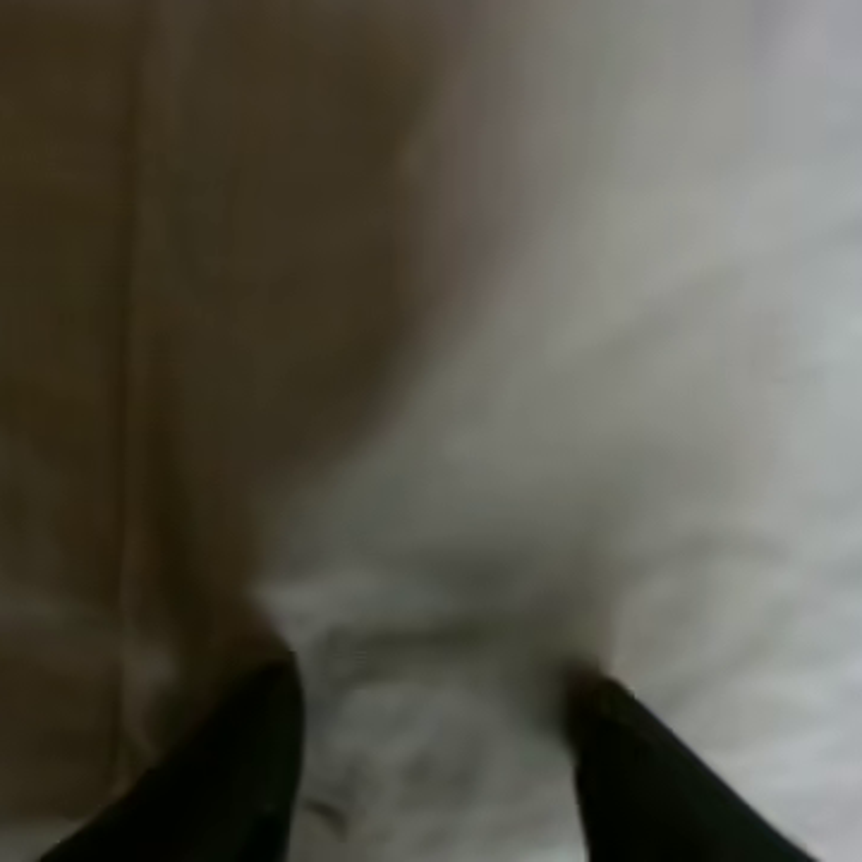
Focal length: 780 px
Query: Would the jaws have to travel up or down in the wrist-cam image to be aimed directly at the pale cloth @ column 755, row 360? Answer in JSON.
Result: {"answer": "up"}
